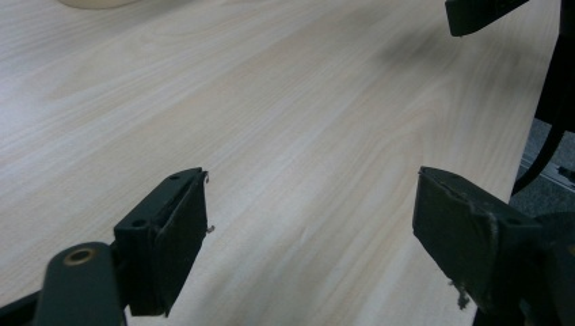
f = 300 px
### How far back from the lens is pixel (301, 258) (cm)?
13.3 cm

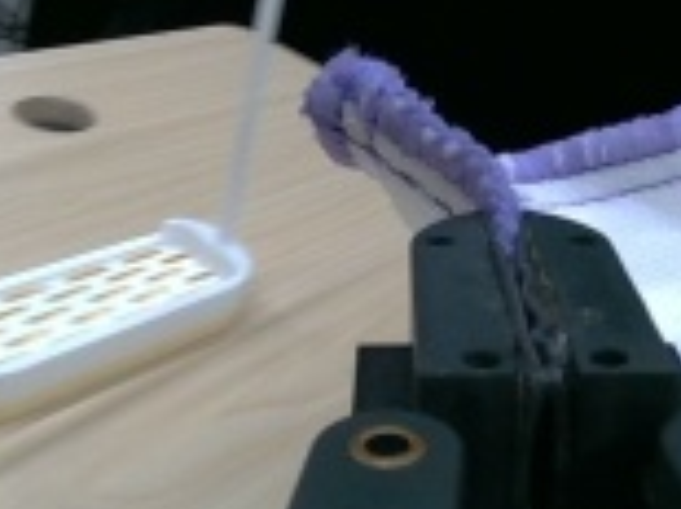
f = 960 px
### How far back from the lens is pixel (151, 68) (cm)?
69.7 cm

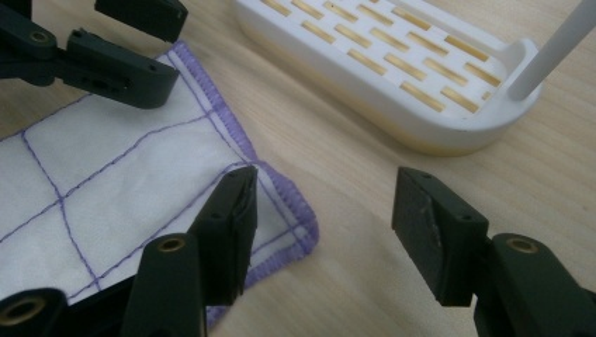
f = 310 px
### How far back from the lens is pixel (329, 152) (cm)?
14.6 cm

